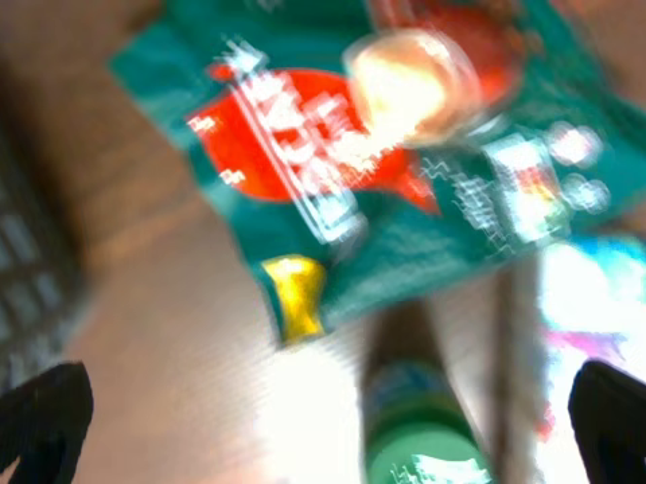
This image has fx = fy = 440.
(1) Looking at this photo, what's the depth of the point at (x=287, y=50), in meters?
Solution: 0.206
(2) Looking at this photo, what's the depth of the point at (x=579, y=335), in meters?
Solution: 0.229
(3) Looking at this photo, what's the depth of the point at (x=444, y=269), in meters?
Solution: 0.211
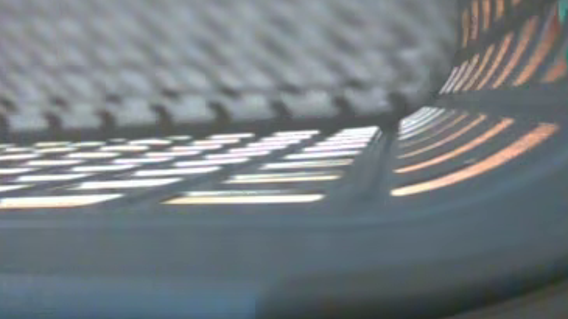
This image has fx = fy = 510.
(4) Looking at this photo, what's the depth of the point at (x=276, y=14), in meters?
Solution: 0.289
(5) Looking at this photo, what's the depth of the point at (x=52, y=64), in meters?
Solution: 0.327
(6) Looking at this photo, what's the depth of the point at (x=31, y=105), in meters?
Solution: 0.331
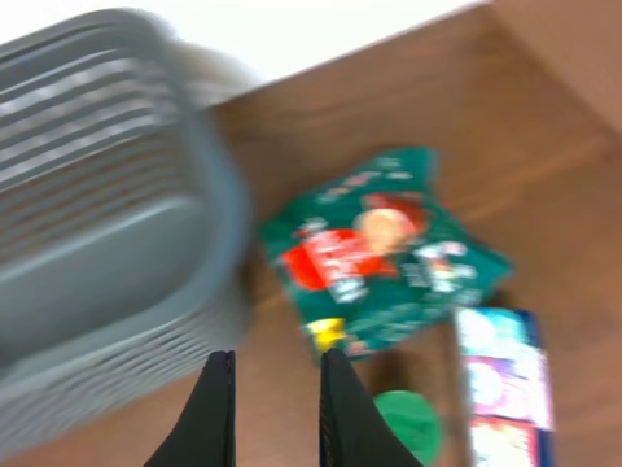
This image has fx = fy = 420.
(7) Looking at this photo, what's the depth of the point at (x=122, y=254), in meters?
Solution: 0.519
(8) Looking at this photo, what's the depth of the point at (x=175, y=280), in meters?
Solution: 0.500
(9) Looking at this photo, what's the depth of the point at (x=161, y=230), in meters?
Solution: 0.531
